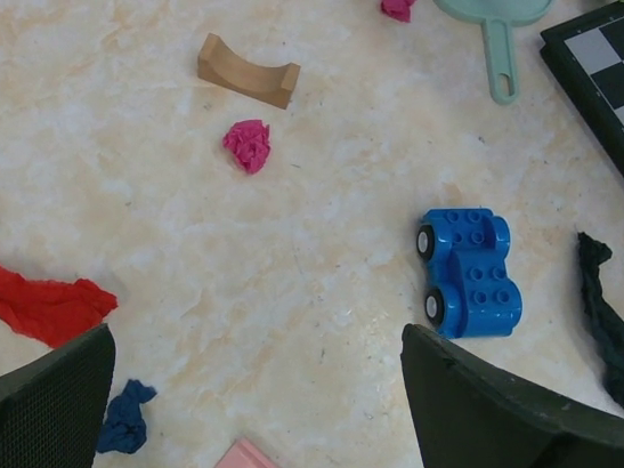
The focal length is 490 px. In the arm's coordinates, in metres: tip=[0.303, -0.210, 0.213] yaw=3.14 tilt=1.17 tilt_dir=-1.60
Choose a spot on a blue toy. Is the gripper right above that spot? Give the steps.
Blue toy: pixel (472, 297)
Spot straight below the gripper: (236, 388)
Gap right in the image ≈ 0.154 m
Gap up in the image ≈ 0.056 m
Image right, in the arm's axes = (cos(yaw), sin(yaw)) = (cos(3.14), sin(3.14)) = (-1.000, 0.002)
Image up, in the arm's axes = (-sin(yaw), cos(yaw)) = (-0.002, -1.000)
Move = gap right × image right + gap up × image up = 0.154 × (-1.000, 0.002) + 0.056 × (-0.002, -1.000) = (-0.154, -0.056) m
Target = tip + move = (0.303, -0.210) + (-0.154, -0.056) = (0.149, -0.266) m
Distance to move = √((-0.154)² + (-0.056)²) = 0.164 m
Lined up (within 0.02 m)? 0.164 ≥ 0.02, so no
